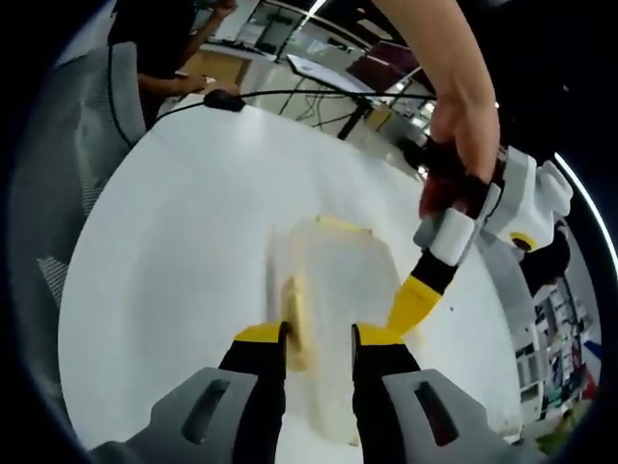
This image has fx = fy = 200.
dist pixel (392, 321) to pixel (160, 331) (mm): 180
pixel (271, 315) vs pixel (469, 133) closest: pixel (469, 133)
pixel (281, 120) depth value (mm): 441
pixel (392, 321) z-depth (mm): 127
pixel (473, 126) depth from viewpoint (mm): 99
Euclidean distance pixel (281, 120) to pixel (469, 133) (mm): 444
